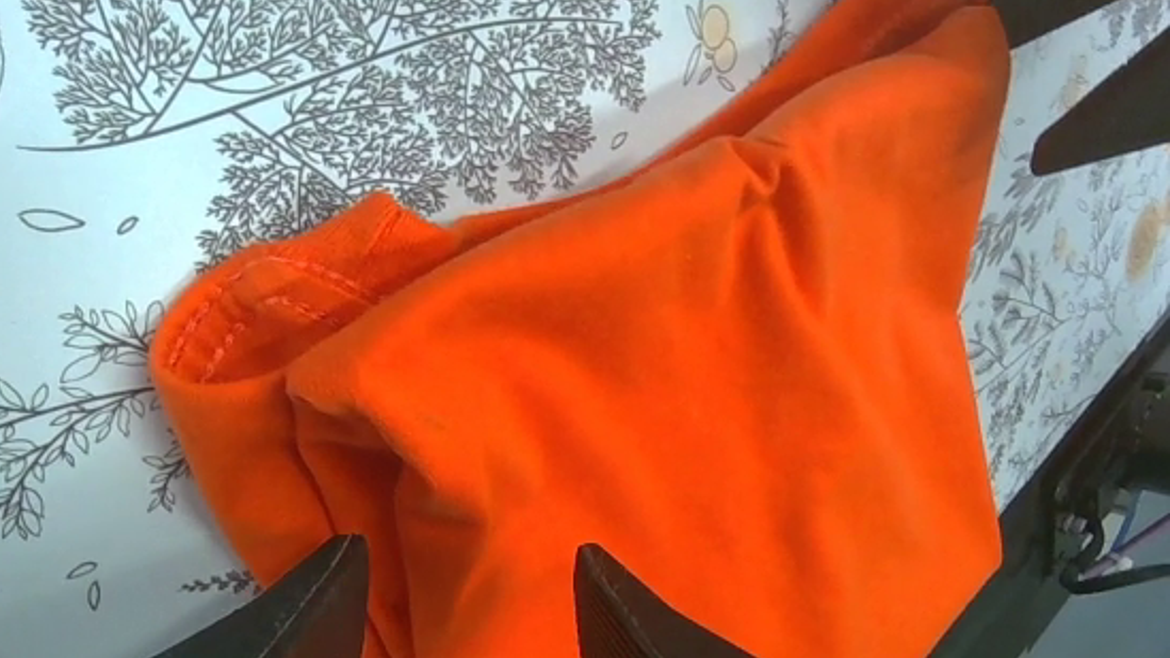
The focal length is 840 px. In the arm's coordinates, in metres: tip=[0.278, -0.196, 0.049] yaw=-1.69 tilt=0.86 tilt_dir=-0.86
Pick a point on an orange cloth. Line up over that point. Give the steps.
Orange cloth: at (693, 365)
Where the gripper would land: (448, 549)
Gap right in the picture ≈ 0.071 m
Gap up in the picture ≈ 0.027 m
Picture right, in the arm's axes = (cos(yaw), sin(yaw)) = (cos(-1.69), sin(-1.69)) = (-0.119, -0.993)
Picture up, in the arm's axes = (-sin(yaw), cos(yaw)) = (0.993, -0.119)
Move = gap right × picture right + gap up × picture up = 0.071 × (-0.119, -0.993) + 0.027 × (0.993, -0.119) = (0.018, -0.074) m
New position = tip + move = (0.278, -0.196) + (0.018, -0.074) = (0.296, -0.270) m
Distance to move = √(0.018² + (-0.074)²) = 0.076 m
Lined up already (within 0.02 m)? 0.076 ≥ 0.02, so no
